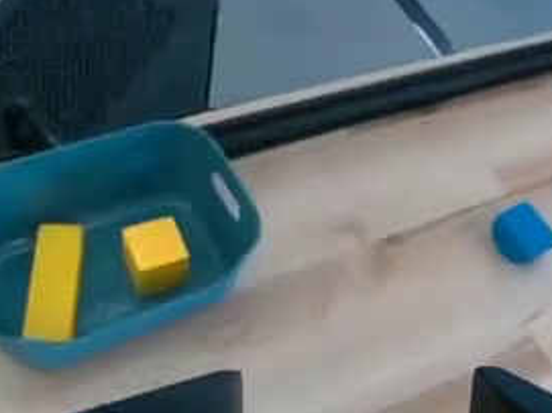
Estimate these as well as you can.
the small blue block width ... 3.6 centimeters.
the blue tray near (147, 173) z distance from camera ... 40.7 centimeters.
